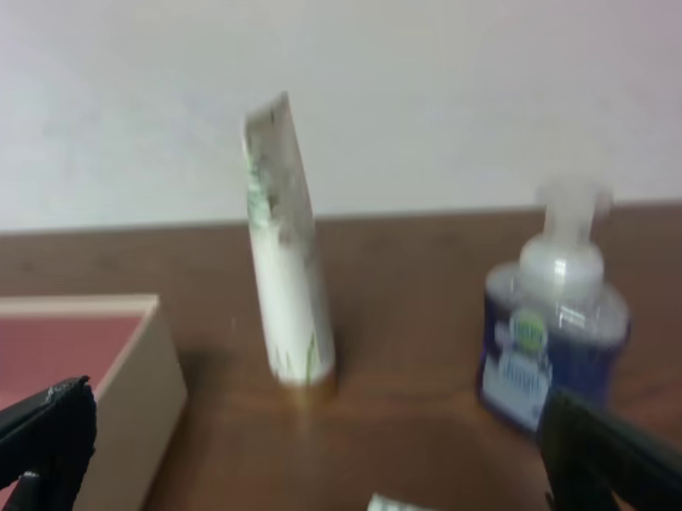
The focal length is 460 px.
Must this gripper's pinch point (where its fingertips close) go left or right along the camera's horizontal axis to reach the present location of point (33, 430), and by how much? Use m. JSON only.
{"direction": "left", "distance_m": 0.045}

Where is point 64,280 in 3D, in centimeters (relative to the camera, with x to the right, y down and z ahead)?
(-32.5, 2.9, 51.9)

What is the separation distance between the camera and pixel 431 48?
0.517m

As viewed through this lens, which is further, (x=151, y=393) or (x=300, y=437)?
(x=300, y=437)

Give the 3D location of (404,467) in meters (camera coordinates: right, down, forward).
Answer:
(0.039, 0.131, 0.287)

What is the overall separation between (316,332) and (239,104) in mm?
360

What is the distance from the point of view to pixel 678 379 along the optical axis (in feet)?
1.117

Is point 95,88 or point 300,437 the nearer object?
point 300,437

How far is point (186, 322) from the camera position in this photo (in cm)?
43.3

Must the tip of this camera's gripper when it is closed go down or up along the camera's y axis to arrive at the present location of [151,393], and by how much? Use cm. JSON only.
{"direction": "down", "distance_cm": 5.3}

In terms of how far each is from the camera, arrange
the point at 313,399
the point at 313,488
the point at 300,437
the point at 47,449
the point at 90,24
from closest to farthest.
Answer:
the point at 47,449 < the point at 313,488 < the point at 300,437 < the point at 313,399 < the point at 90,24

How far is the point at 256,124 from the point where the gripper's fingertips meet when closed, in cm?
17.2

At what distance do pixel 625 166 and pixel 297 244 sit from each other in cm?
48.8

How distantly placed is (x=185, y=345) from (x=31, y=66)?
16.58 inches

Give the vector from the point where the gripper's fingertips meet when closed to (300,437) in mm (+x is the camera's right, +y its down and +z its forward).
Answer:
(-21, 89, 215)

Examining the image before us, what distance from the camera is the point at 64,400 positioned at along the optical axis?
0.269 ft

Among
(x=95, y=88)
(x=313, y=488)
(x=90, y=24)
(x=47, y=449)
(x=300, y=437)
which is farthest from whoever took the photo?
(x=95, y=88)

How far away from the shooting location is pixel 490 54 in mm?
518

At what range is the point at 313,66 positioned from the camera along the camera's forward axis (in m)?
0.530

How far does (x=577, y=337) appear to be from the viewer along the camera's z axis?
0.819ft

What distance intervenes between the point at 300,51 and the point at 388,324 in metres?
0.326

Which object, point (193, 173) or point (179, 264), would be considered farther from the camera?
point (193, 173)

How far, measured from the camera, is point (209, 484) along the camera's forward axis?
28.1cm

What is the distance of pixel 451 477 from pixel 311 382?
0.106m

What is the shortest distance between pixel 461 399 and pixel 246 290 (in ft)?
0.796

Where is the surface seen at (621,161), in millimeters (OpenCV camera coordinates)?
(335, -113, 571)

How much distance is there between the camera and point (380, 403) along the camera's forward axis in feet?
1.095
